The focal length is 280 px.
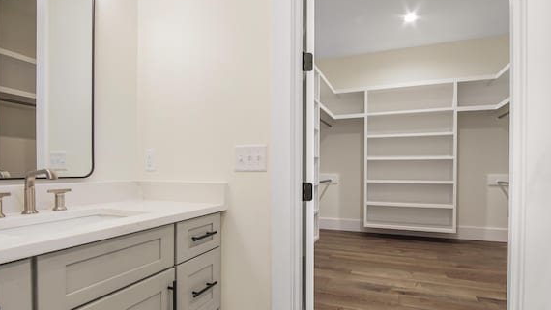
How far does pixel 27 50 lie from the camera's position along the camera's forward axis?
1.23 metres

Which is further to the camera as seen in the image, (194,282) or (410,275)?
(410,275)

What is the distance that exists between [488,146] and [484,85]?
2.55 feet

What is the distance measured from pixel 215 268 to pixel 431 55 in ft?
12.7

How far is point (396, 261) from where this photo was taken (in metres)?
2.82

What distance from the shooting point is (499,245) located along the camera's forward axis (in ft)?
10.7

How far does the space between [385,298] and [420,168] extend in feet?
7.20

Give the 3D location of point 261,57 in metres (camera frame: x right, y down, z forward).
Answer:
(-0.07, -0.48, 1.38)

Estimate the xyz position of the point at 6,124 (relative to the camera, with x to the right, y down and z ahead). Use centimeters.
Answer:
(-108, -12, 114)

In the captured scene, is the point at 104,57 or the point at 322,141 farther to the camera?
the point at 322,141

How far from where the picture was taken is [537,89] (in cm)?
101

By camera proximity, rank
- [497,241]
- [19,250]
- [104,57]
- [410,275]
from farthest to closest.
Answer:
[497,241] > [410,275] > [104,57] > [19,250]

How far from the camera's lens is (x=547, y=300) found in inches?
38.5

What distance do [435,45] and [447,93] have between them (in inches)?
26.3

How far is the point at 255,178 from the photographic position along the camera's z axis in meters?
1.39

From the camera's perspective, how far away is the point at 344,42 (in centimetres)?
371

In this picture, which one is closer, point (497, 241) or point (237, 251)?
point (237, 251)

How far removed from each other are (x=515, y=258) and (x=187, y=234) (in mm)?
1302

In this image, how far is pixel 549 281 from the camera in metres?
0.98

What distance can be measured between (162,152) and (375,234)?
3.30 metres

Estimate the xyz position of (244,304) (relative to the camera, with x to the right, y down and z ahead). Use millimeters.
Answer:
(-154, 744, 1368)

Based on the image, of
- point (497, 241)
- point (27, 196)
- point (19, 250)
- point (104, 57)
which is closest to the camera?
point (19, 250)

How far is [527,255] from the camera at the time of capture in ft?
3.31
